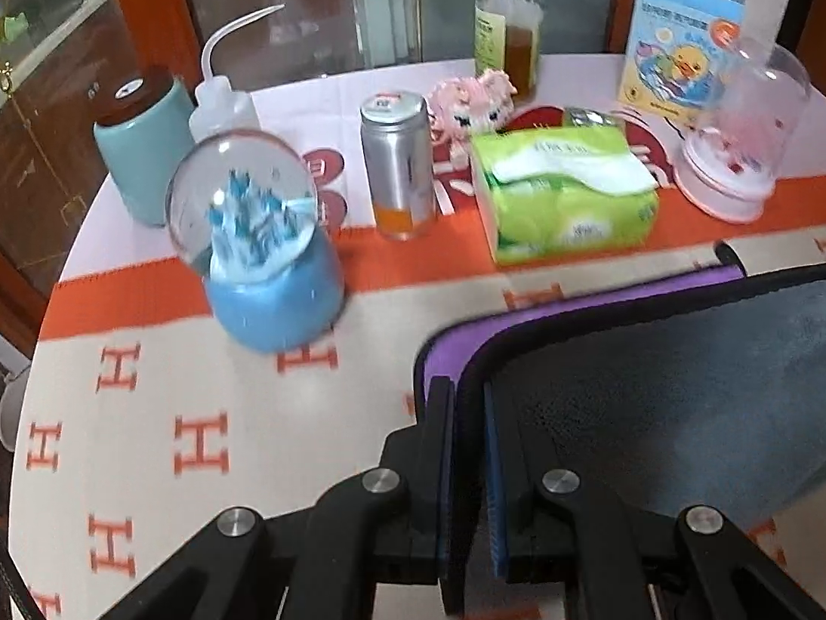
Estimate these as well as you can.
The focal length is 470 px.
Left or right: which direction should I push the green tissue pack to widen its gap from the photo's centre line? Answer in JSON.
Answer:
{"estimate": "right"}
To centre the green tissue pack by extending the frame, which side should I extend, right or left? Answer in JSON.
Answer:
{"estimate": "right"}
